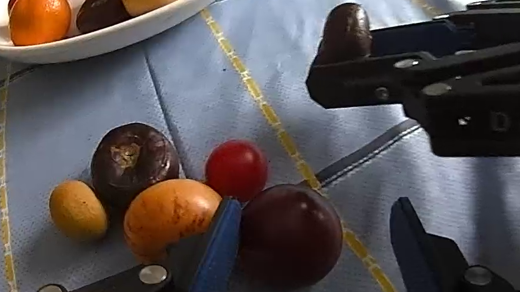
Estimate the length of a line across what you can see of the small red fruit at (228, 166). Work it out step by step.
Physical size ≈ 2.6 cm
Endpoints: (206, 161), (267, 176)
Size in pixels = √((267 − 206)² + (176 − 161)²) = 63 px
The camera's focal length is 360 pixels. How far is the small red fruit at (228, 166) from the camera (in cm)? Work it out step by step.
Distance = focal length × physical size / size in pixels = 360 × 2.6 / 63 = 14.9 cm
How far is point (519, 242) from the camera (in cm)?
14.5
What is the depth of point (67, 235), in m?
0.120
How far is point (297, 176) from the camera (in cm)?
16.7
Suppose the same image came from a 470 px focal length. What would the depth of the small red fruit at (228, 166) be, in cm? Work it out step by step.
Distance = focal length × physical size / size in pixels = 470 × 2.6 / 63 = 19.4 cm
